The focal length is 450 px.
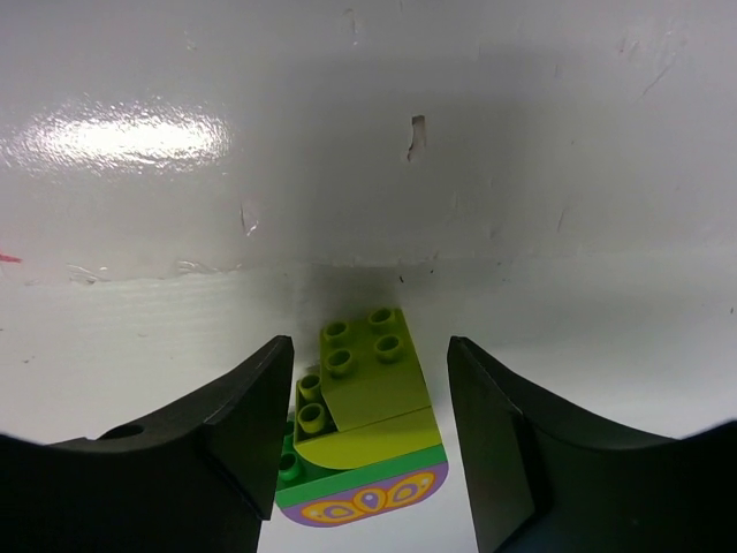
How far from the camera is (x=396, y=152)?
13.0cm

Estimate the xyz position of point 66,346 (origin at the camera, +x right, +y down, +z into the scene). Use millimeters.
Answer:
(-105, 22, 152)

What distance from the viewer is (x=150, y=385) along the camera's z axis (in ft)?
0.54

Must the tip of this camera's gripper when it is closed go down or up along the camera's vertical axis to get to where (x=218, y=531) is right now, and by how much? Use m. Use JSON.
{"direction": "down", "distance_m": 0.021}

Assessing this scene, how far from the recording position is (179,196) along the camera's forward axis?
12.9 centimetres

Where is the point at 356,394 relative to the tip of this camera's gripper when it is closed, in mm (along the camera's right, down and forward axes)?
(-4, 13, -10)

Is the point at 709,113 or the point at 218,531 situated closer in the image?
the point at 218,531

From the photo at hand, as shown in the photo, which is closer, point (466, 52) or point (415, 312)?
point (466, 52)

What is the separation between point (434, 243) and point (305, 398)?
0.07 metres

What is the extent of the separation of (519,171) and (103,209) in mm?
122

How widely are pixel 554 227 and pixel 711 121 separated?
0.179ft

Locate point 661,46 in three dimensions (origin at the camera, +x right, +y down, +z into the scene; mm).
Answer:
(79, -65, 124)

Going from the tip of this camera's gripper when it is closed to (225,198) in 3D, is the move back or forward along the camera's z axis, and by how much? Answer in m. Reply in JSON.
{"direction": "back", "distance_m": 0.018}

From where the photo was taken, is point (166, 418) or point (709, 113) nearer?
point (166, 418)

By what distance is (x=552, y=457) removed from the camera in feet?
0.21

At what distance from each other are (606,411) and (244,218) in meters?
0.18

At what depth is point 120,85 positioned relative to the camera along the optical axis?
11.3 centimetres

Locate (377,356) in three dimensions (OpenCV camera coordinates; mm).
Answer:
(0, 23, 140)

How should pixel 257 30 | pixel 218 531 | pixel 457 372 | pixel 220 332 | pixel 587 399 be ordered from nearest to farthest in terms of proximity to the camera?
pixel 218 531 < pixel 257 30 < pixel 457 372 < pixel 220 332 < pixel 587 399

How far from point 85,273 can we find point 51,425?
0.07m

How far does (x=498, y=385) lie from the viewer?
0.10 meters

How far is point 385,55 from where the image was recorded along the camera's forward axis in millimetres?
117

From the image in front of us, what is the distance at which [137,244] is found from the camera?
0.14m

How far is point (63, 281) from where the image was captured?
0.459ft

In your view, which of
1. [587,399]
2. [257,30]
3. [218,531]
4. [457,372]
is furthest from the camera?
[587,399]

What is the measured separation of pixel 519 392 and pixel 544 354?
9.3cm

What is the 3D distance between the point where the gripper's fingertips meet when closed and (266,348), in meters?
0.03
